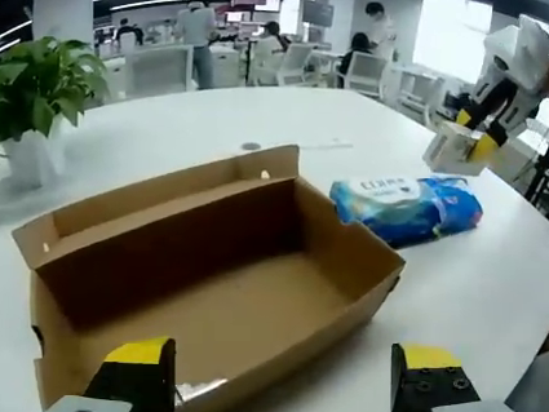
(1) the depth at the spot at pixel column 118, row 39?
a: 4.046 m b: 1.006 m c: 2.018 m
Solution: a: 4.046 m
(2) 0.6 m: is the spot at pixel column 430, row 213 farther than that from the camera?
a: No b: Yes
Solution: a: No
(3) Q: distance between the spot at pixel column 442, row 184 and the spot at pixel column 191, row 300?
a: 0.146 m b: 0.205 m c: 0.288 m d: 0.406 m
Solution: d: 0.406 m
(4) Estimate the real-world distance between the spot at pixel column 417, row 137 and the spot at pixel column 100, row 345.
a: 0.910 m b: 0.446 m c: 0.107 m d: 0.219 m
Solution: a: 0.910 m
